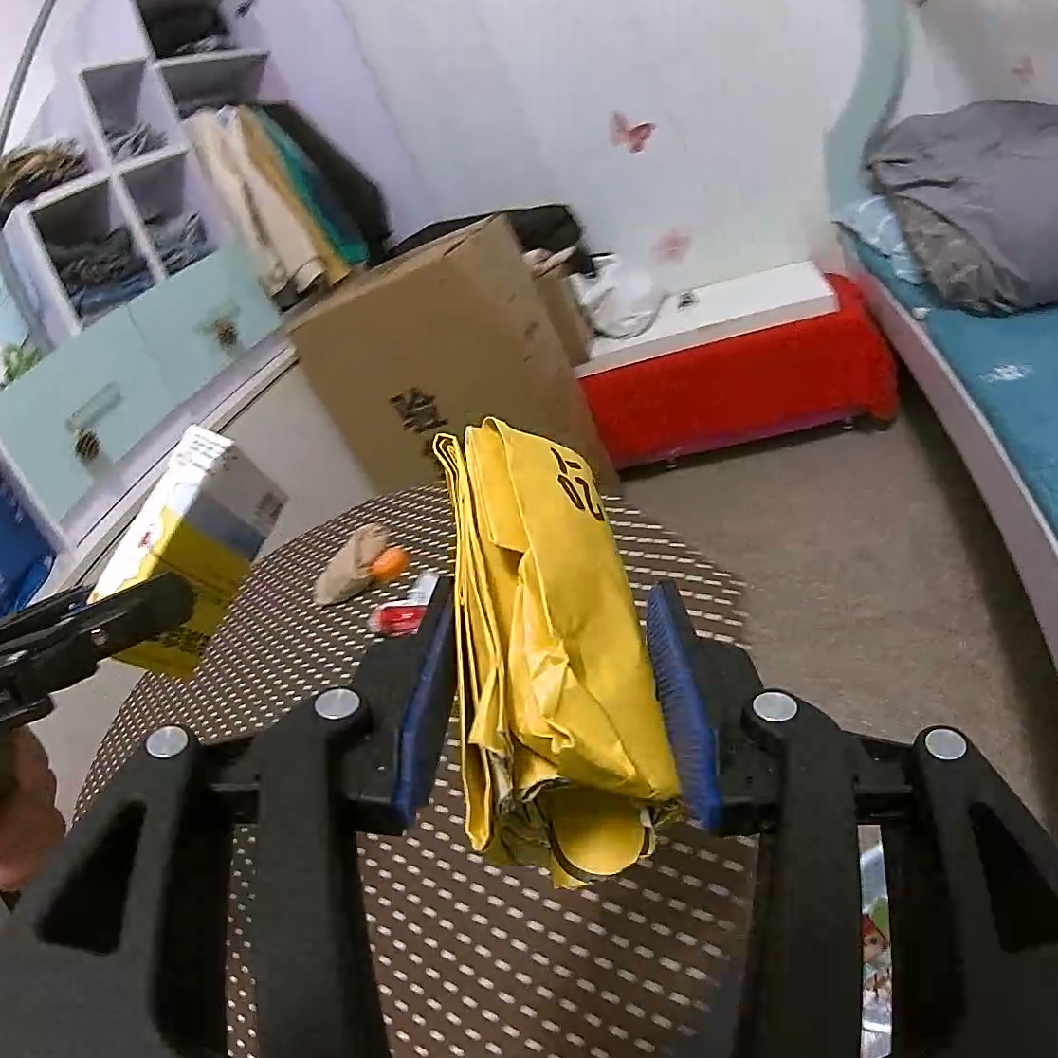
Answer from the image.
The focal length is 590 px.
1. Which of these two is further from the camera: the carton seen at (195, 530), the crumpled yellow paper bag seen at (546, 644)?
the carton
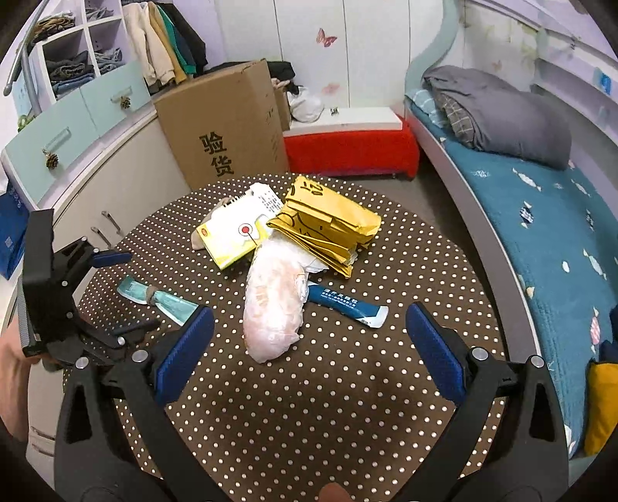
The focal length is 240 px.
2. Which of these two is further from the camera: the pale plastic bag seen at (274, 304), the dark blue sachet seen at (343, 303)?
the dark blue sachet
